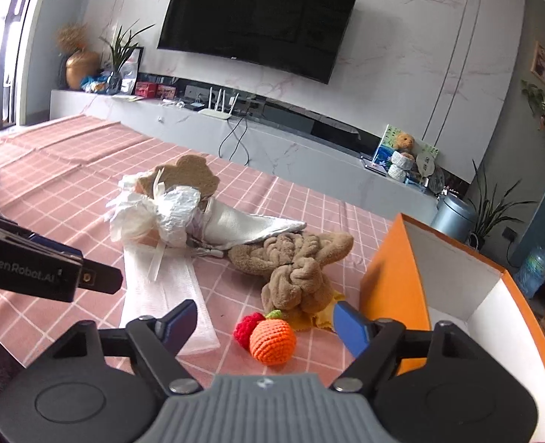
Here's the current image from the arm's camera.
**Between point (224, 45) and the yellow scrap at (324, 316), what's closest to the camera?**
I'd say the yellow scrap at (324, 316).

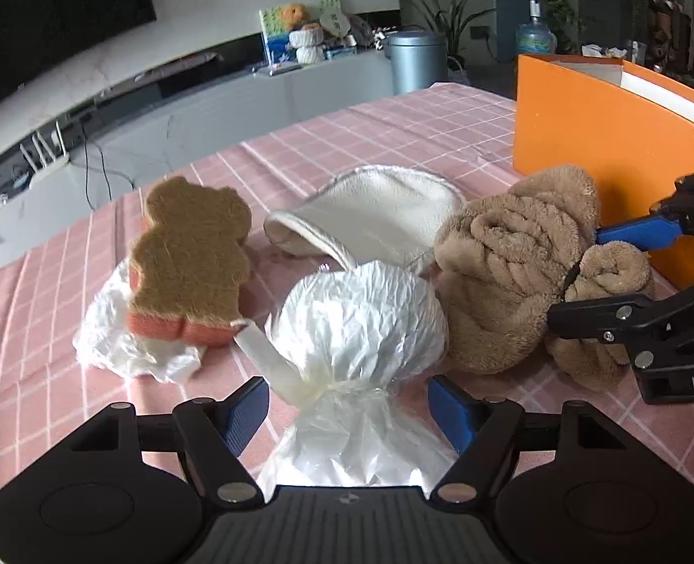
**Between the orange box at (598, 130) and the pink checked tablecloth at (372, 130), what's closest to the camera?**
I'd say the orange box.

